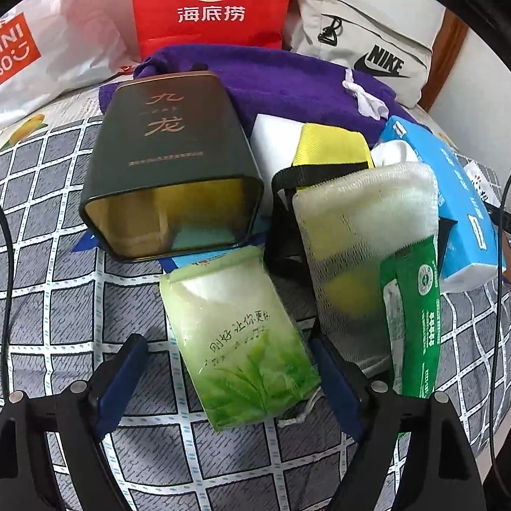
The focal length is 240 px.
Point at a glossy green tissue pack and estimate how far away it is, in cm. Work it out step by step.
Location: (242, 348)
Edges: (183, 360), (287, 315)
Size in pixels = √((287 - 183)² + (360 - 315)²) = 113 px
Actual size ≈ 4.9 cm
Depth = focal length × actual size / size in pixels = 240 × 4.9 / 113 = 10.4 cm
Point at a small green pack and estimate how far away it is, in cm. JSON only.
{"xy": [408, 275], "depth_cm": 9.4}
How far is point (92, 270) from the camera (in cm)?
12.2
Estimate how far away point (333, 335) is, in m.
0.12
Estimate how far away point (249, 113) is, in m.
0.16
